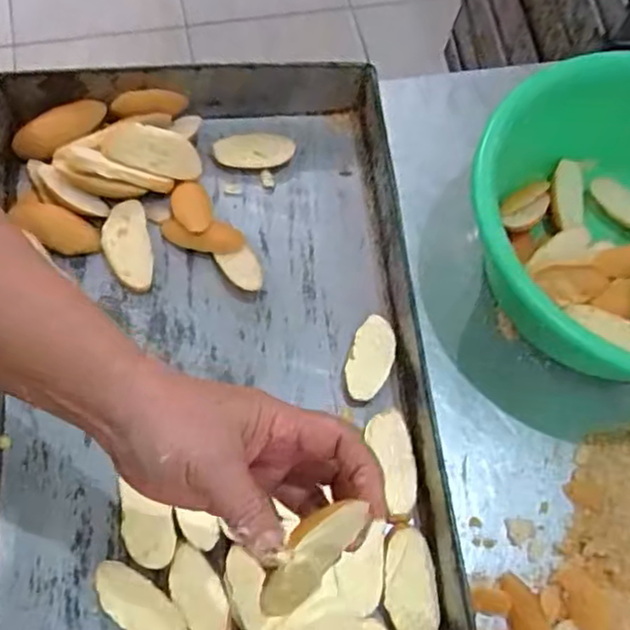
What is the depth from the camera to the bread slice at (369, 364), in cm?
58.1
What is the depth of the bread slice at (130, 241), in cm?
61.8
